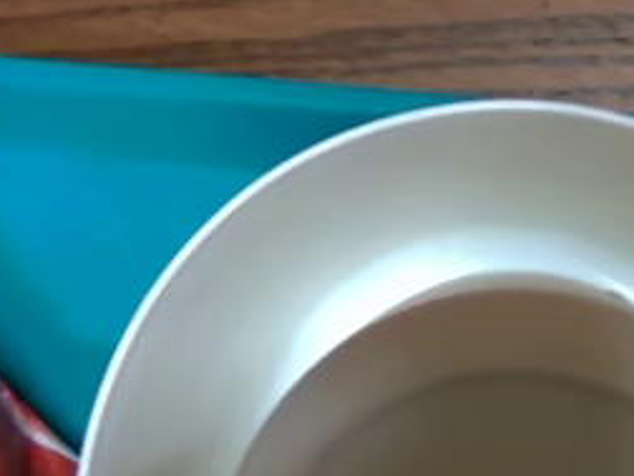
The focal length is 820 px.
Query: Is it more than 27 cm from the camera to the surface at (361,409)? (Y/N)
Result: N
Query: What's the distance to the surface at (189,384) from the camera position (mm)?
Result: The camera is 124 mm from the surface at (189,384).
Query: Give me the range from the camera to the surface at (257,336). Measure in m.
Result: Depth: 0.125 m.
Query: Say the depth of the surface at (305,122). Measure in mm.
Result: It's 159 mm away.
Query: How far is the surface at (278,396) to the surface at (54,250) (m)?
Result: 0.077 m
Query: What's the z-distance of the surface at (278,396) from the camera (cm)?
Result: The depth is 12.5 cm.
